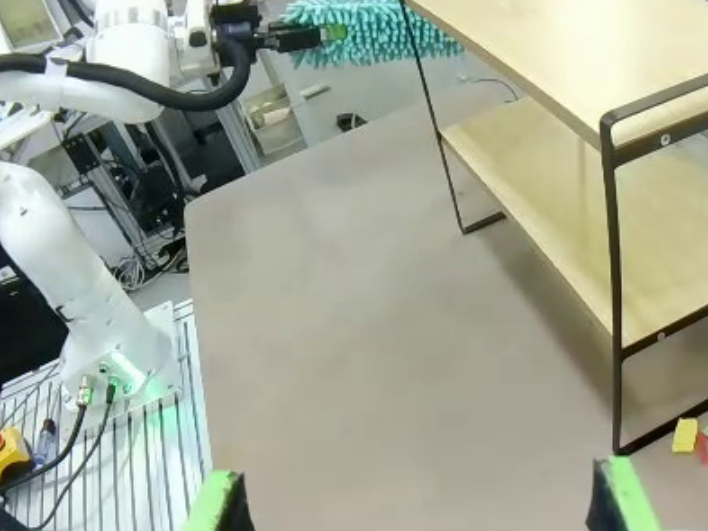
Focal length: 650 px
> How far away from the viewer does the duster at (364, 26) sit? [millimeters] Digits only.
861
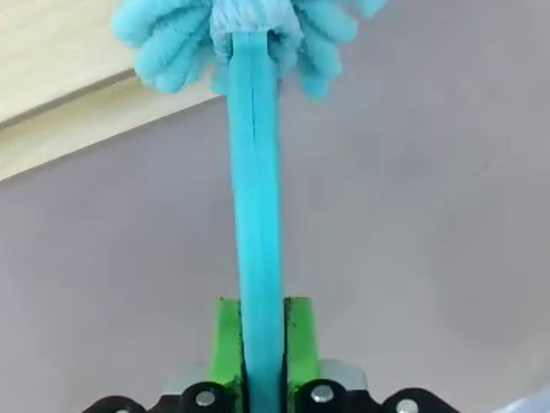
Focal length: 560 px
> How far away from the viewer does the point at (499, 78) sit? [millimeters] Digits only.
508
